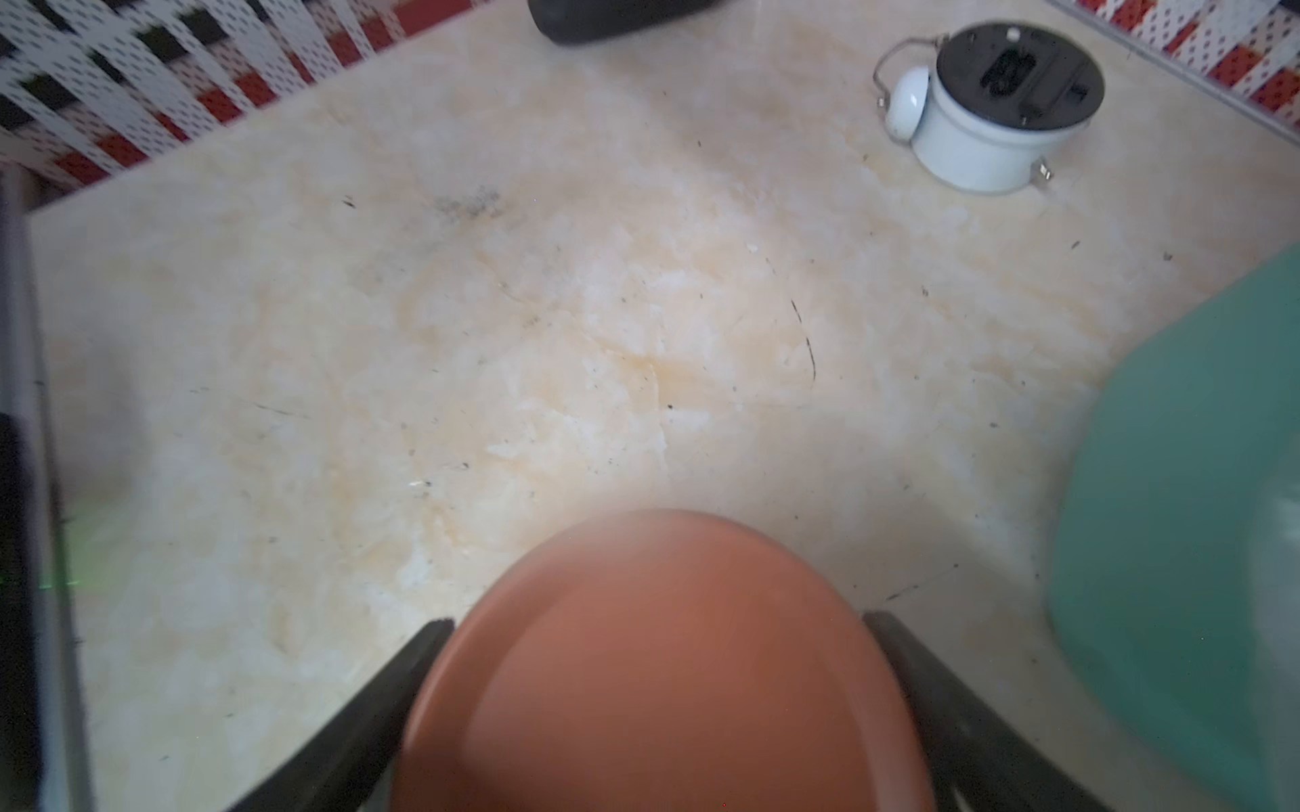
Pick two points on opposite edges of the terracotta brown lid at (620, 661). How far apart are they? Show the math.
Actual size ≈ 7.6 cm
Edges: (437, 661), (886, 661)
Apparent size = 886 - 437 = 449 px
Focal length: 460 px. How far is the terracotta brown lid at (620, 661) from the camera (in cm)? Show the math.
Depth = focal length × actual size / apparent size = 460 × 7.6 / 449 = 7.8 cm
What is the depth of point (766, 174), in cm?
29.9
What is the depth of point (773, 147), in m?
0.307
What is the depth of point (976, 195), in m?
0.285
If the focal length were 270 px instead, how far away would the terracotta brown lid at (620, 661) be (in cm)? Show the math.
Depth = focal length × actual size / apparent size = 270 × 7.6 / 449 = 4.6 cm
